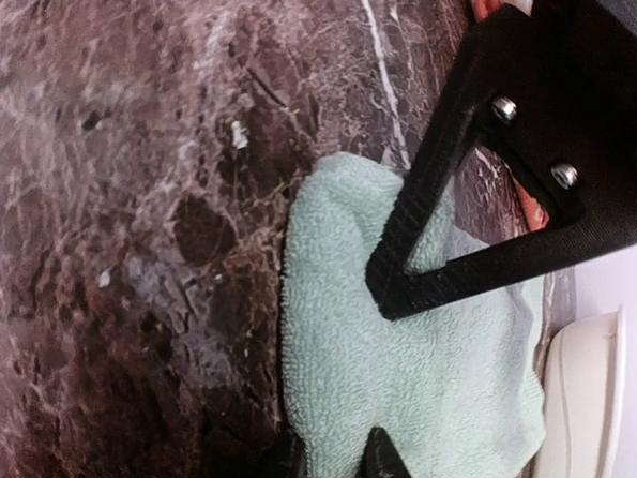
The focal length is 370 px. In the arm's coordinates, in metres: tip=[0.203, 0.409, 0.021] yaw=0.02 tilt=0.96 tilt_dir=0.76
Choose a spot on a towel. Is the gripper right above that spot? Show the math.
Towel: pixel (443, 375)
Going straight down, the gripper lands at: (333, 444)
Offset right in the picture ≈ 0.050 m
Offset up in the picture ≈ 0.013 m
Picture right, in the arm's axes = (cos(yaw), sin(yaw)) = (cos(0.02), sin(0.02)) = (1.000, 0.020)
Picture up, in the arm's axes = (-sin(yaw), cos(yaw)) = (-0.020, 1.000)
Move = offset right × picture right + offset up × picture up = 0.050 × (1.000, 0.020) + 0.013 × (-0.020, 1.000) = (0.050, 0.014) m
Target = tip + move = (0.203, 0.409) + (0.050, 0.014) = (0.253, 0.423) m
Length of the move = √(0.050² + 0.014²) = 0.052 m
Lined up (within 0.02 m)? 0.052 ≥ 0.02, so no
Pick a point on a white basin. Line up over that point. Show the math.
White basin: pixel (586, 359)
Going straight down, the gripper lands at: (333, 444)
Offset right in the picture ≈ 0.281 m
Offset up in the picture ≈ -0.015 m, after correcting for the viewing angle (in raw pixels, the point is above the landing spot)
Picture right, in the arm's axes = (cos(yaw), sin(yaw)) = (cos(0.02), sin(0.02)) = (1.000, 0.020)
Picture up, in the arm's axes = (-sin(yaw), cos(yaw)) = (-0.020, 1.000)
Move = offset right × picture right + offset up × picture up = 0.281 × (1.000, 0.020) + (-0.015) × (-0.020, 1.000) = (0.281, -0.009) m
Target = tip + move = (0.203, 0.409) + (0.281, -0.009) = (0.484, 0.400) m
Length of the move = √(0.281² + (-0.009)²) = 0.281 m
Lined up to begin with (within 0.02 m)? 0.281 ≥ 0.02, so no
